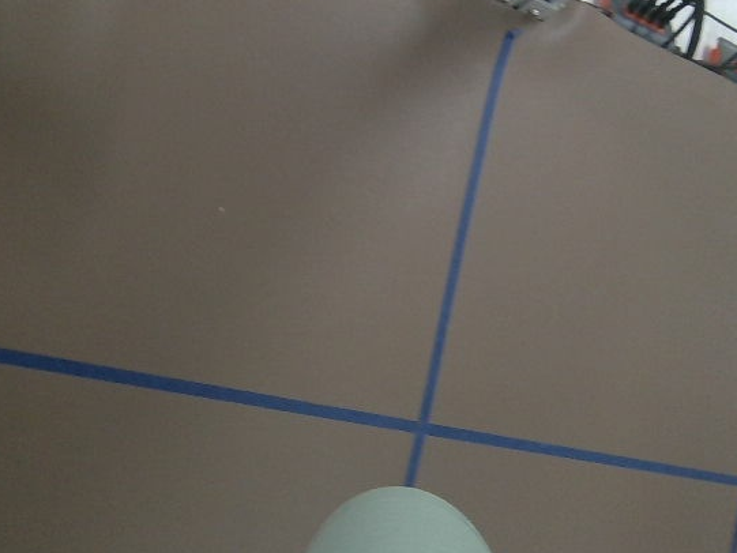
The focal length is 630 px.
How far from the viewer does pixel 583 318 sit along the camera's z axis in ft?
1.820

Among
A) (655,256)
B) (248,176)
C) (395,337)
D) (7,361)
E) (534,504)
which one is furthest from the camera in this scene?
(655,256)

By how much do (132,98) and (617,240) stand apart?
0.417 metres

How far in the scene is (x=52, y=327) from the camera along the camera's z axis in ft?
1.369

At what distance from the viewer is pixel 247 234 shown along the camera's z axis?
462mm

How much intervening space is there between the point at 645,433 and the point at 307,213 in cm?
36.4

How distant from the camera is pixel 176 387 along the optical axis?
17.39 inches

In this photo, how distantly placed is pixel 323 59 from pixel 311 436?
0.287m

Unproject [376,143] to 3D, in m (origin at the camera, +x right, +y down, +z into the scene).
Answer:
(0.006, -0.104, 0.497)

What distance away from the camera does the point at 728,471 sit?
60.3 cm

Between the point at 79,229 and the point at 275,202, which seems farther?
the point at 275,202

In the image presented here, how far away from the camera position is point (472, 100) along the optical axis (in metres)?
0.524

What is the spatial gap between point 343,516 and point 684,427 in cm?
50.5

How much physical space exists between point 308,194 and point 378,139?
7.2 cm

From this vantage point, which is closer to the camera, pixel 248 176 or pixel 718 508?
pixel 248 176

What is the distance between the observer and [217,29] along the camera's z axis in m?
0.460

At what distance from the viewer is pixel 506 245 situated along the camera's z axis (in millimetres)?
531

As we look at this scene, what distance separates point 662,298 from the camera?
0.583 meters

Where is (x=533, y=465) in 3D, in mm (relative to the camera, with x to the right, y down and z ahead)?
(139, 159, 534)

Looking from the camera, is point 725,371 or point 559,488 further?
point 725,371

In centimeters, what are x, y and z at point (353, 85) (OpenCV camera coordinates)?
(-1.2, -14.8, 49.2)

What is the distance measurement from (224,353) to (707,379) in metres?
0.448

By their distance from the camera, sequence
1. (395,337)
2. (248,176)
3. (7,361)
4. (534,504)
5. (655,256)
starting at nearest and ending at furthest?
(7,361)
(248,176)
(395,337)
(534,504)
(655,256)
